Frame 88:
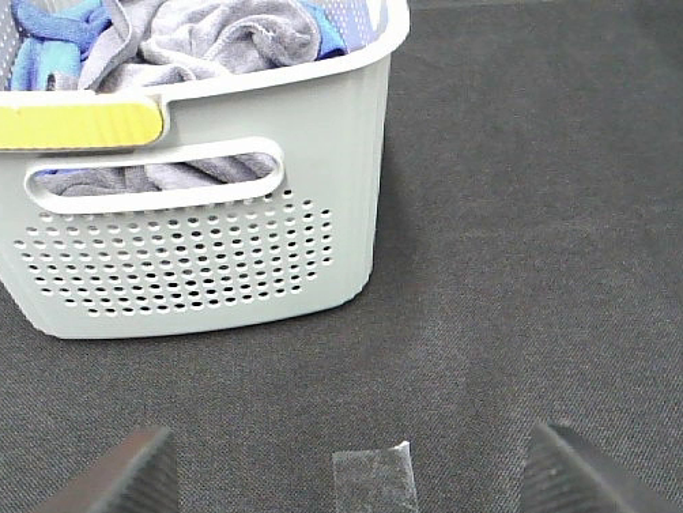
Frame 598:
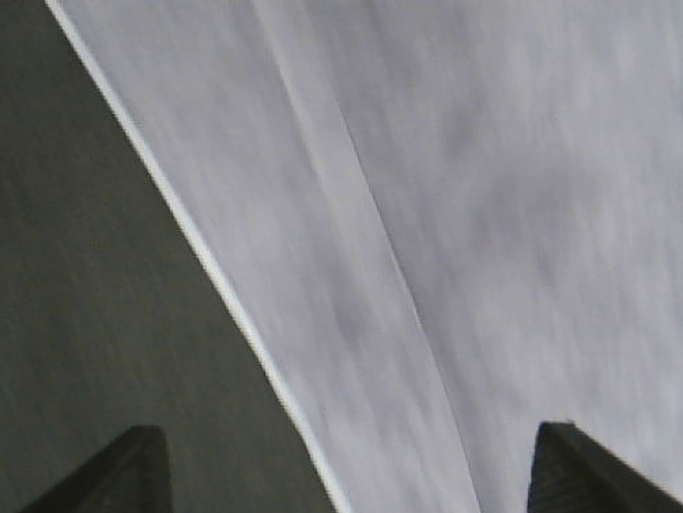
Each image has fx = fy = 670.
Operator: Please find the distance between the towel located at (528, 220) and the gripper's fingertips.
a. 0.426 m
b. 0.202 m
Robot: b.
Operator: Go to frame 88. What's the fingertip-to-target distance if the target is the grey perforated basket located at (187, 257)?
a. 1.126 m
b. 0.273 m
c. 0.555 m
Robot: b.
